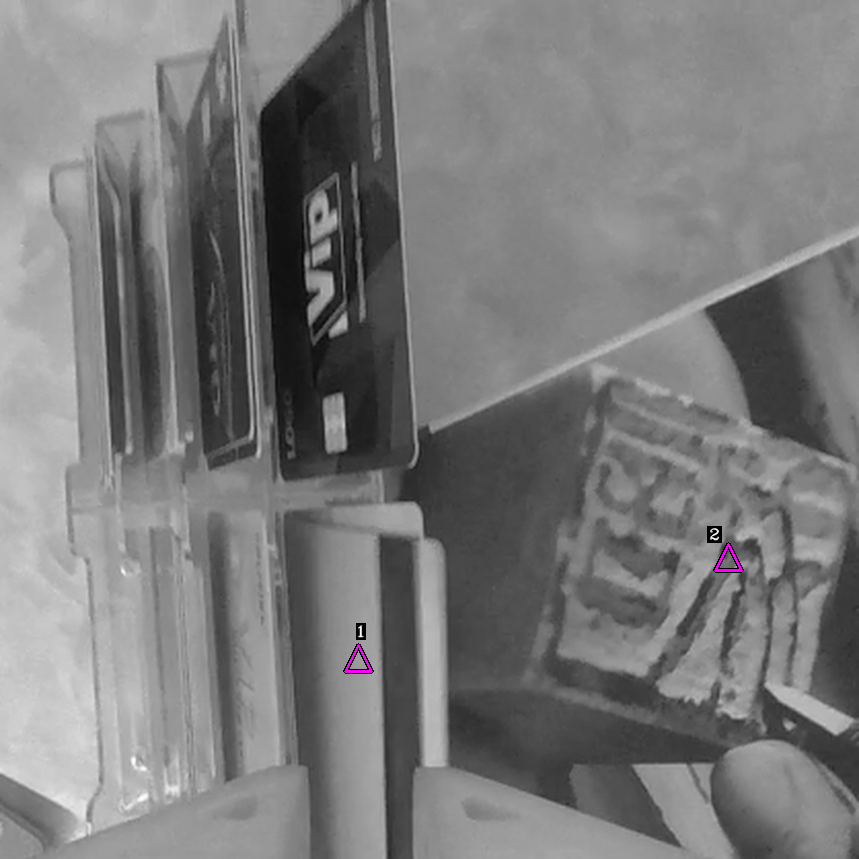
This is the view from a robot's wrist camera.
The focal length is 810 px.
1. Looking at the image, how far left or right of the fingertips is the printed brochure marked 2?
right by 9.1 centimeters
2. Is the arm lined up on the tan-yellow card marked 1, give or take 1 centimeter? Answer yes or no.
no
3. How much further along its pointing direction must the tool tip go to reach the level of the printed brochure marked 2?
10.3 centimeters
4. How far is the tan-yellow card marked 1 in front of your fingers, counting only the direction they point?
5.5 centimeters
